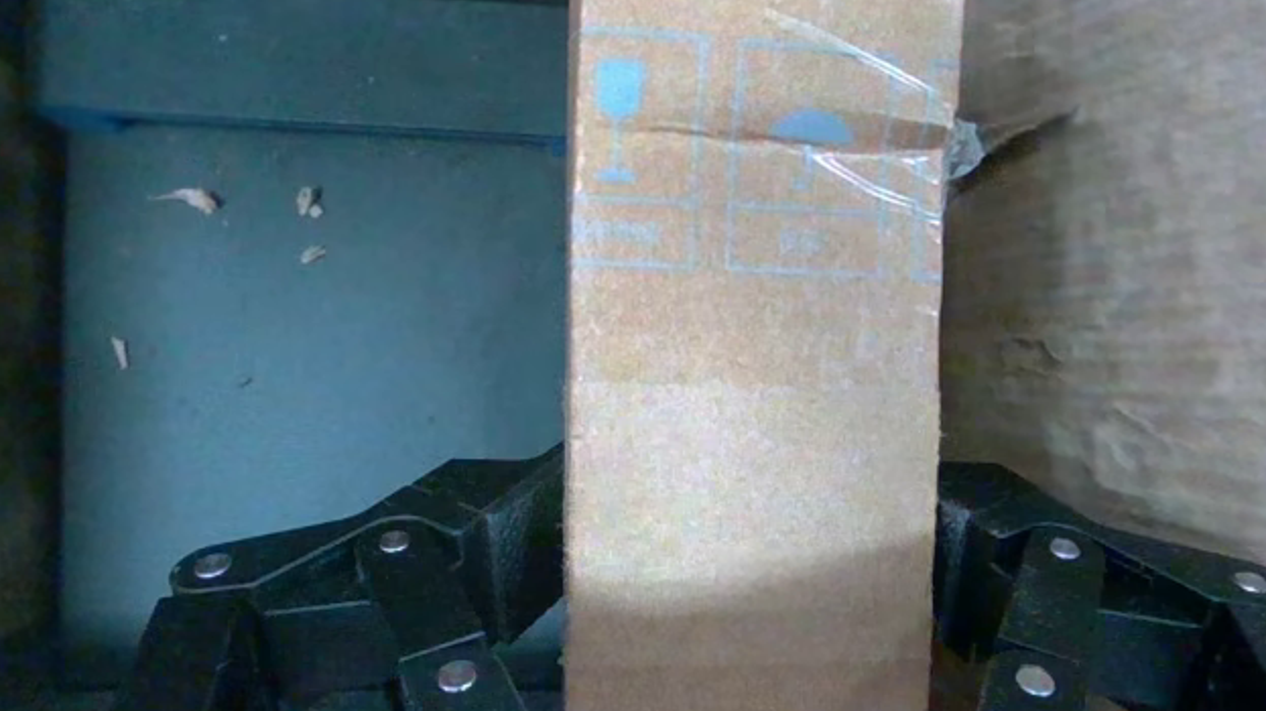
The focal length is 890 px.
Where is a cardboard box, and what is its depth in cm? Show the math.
Location: (765, 13)
Edges: (572, 349), (936, 354)
Size in the image = sqrt((936 - 572)^2 + (354 - 349)^2) = 364 px
Real size ≈ 4.9 cm
Depth = focal length * real size / size in the image = 890 * 4.9 / 364 = 12.0 cm
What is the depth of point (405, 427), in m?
0.28
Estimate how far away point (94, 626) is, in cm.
27.6
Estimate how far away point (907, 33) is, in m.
0.12
